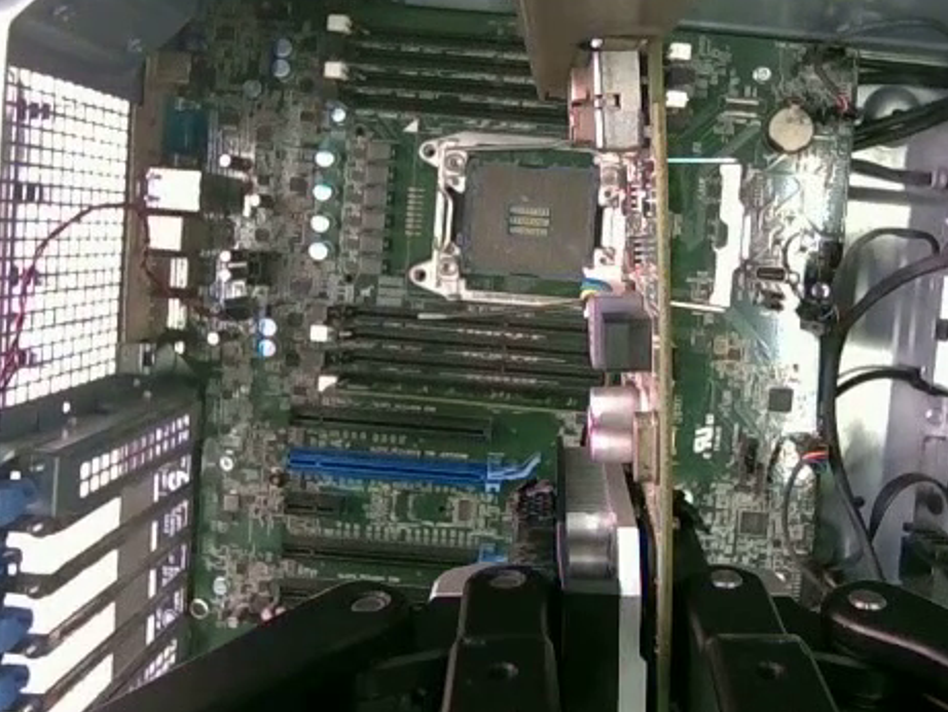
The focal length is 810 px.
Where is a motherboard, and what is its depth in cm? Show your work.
Location: (389, 276)
Endpoints: (168, 322), (814, 335)
Size in the image = √((814 - 168)² + (335 - 322)²) = 646 px
Physical size ≈ 28.7 cm
Depth = focal length × physical size / size in the image = 810 × 28.7 / 646 = 36.0 cm
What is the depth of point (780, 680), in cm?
8.1
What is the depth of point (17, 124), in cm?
25.5
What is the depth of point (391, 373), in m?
0.36
